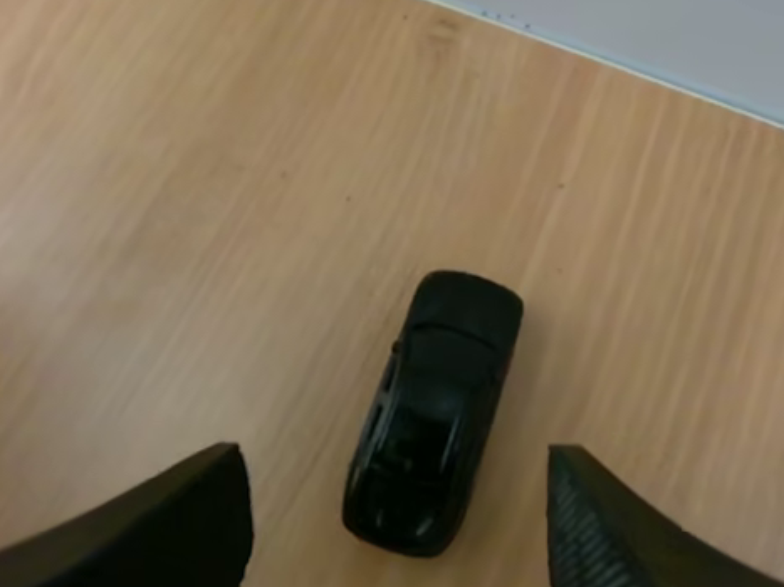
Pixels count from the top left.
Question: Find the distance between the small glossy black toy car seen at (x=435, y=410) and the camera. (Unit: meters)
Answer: 0.14 m

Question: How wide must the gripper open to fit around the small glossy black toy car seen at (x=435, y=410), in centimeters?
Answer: 3 cm

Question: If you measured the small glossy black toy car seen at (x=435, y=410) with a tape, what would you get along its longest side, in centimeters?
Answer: 7 cm

